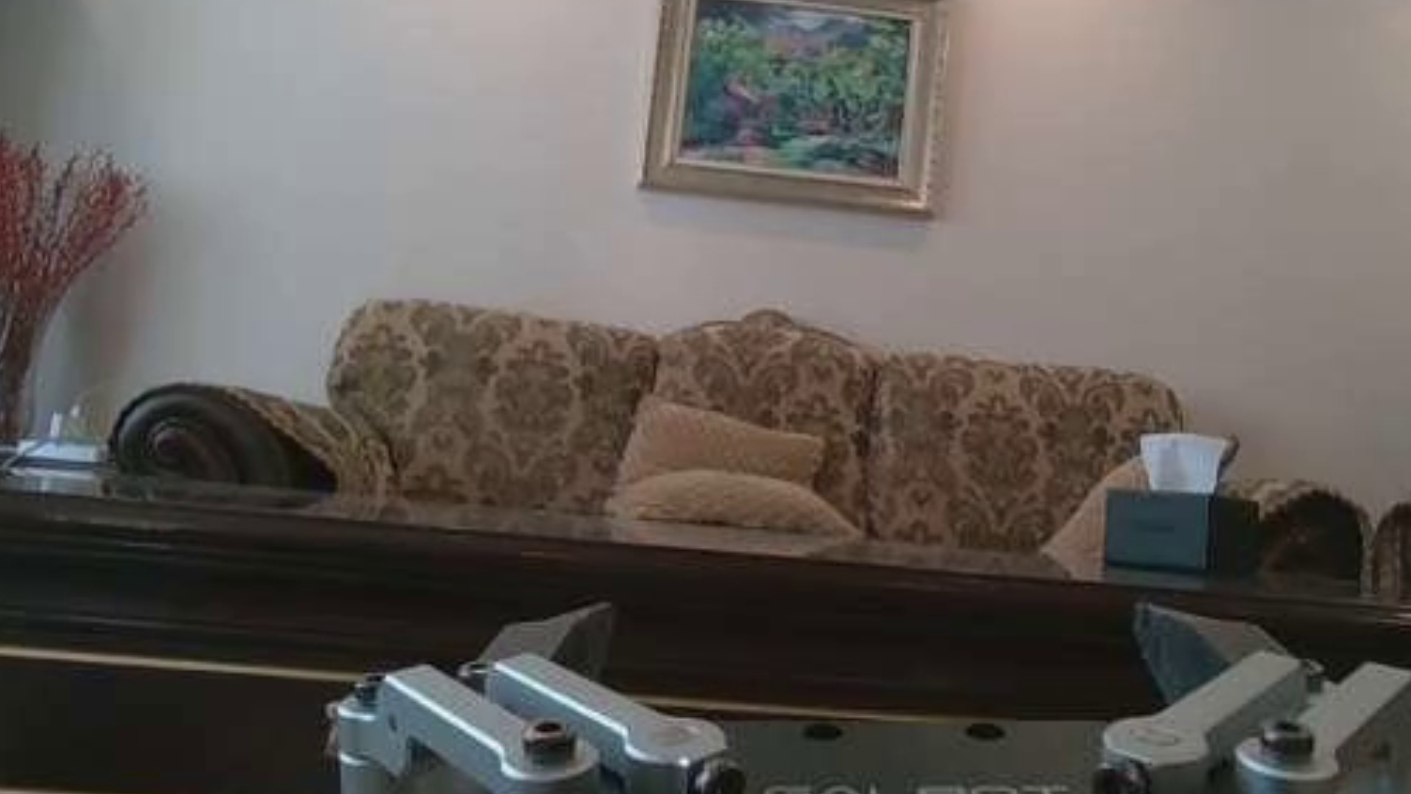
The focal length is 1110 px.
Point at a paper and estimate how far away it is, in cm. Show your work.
Pixel: (1184, 463)
Endpoints: (1143, 461), (1224, 466)
Size in the image = sqrt((1224 - 1143)**2 + (466 - 461)**2) = 81 px
Physical size ~ 8.9 cm
Distance = focal length * physical size / size in the image = 1110 * 8.9 / 81 = 122.0 cm
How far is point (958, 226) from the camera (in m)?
3.04
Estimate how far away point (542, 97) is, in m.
3.00
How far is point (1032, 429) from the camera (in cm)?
263.4
